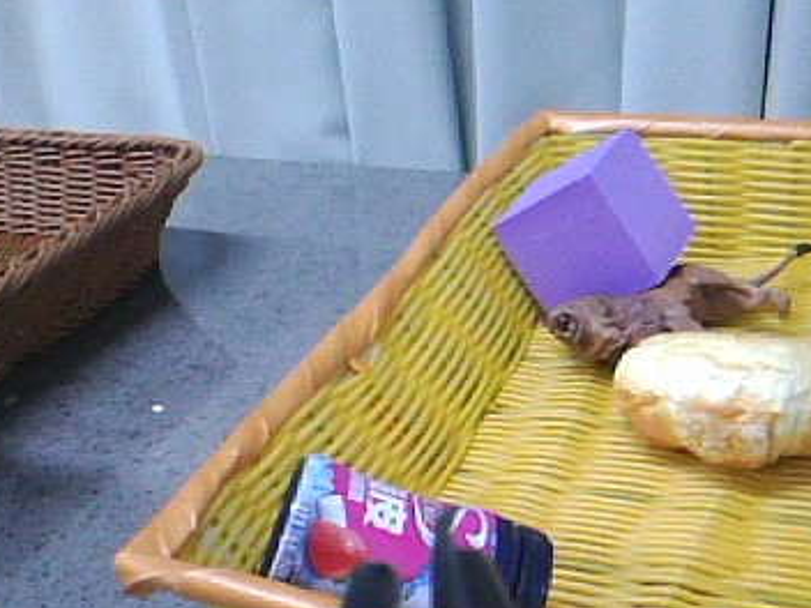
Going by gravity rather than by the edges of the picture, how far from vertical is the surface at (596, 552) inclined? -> 88 deg.
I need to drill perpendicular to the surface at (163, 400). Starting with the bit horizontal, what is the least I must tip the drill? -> 90 deg.
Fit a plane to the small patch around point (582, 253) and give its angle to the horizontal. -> 90 deg.
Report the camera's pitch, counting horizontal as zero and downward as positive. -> 26 deg.
